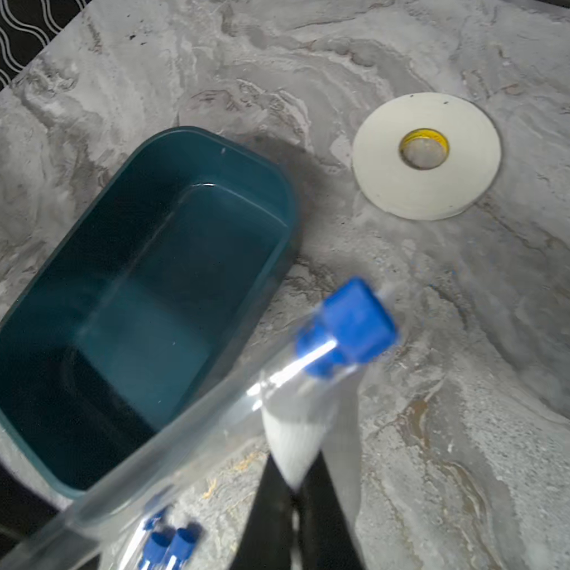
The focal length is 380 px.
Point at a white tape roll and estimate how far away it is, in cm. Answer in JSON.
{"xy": [424, 128], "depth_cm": 33.6}
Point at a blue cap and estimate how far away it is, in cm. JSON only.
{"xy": [182, 544], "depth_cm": 25.2}
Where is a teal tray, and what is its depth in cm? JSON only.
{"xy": [127, 327], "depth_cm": 33.0}
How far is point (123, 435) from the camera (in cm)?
29.6
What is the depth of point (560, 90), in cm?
33.2
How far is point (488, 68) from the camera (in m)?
0.36
